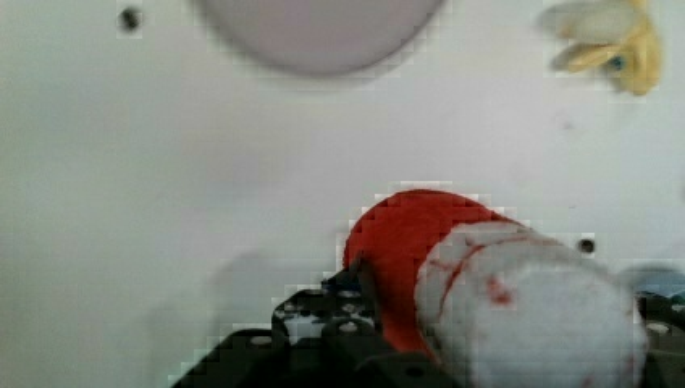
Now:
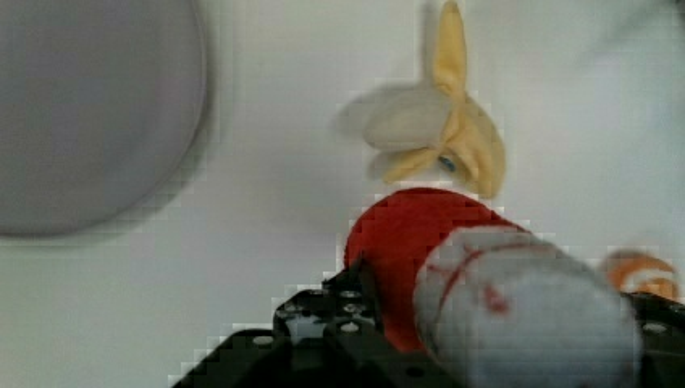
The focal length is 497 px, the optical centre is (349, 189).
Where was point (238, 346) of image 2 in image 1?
on the gripper
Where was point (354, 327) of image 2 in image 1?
on the gripper
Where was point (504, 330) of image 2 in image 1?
moved
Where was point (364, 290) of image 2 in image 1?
on the gripper
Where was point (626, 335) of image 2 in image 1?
on the gripper
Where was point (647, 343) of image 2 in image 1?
on the gripper
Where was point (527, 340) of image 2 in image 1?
moved
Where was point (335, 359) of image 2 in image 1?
on the gripper
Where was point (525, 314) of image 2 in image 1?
moved
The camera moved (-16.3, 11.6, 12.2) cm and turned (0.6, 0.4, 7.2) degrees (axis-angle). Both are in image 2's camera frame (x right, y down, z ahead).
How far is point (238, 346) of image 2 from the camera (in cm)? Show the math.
In image 1: it moves with the camera, so can't triangulate
Depth by eye ~ 10.2 cm
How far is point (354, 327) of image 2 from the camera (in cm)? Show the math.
In image 1: it moves with the camera, so can't triangulate
Depth by eye ~ 10.9 cm
